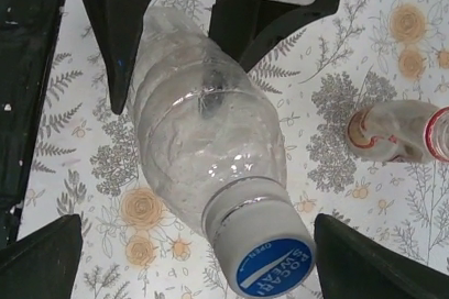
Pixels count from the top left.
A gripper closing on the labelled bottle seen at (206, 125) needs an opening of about 6 cm.
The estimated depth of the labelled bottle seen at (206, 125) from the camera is 16 cm.
